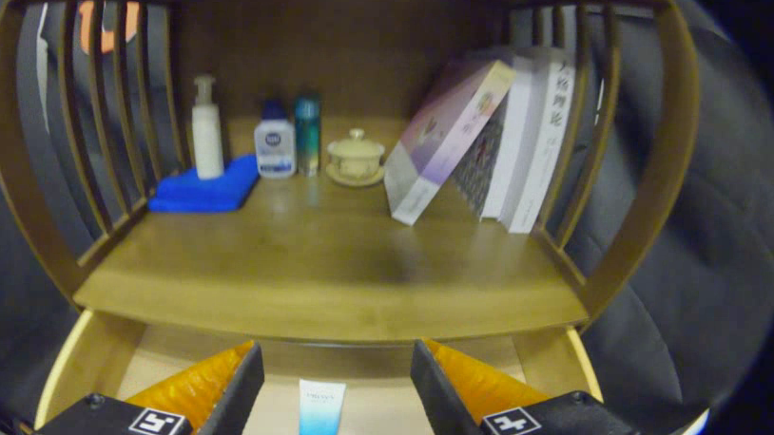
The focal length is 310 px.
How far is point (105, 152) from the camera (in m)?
0.27
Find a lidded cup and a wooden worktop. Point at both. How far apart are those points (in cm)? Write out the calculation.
Lidded cup: pixel (355, 157), depth ≈ 39.9 cm
Wooden worktop: pixel (334, 260), depth ≈ 29.9 cm
Gap across the image ≈ 14.7 cm
Depth gap = 39.9 − 29.9 = 10.0 cm
Distance = √(gap across the image² + depth gap²) = √(14.7² + 10.0²) = 17.8 cm
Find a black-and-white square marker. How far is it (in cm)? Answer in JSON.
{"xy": [158, 425], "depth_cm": 5.7}
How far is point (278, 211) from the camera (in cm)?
38.0
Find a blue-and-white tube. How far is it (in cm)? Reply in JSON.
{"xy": [319, 425], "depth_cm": 23.0}
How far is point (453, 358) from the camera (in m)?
0.12
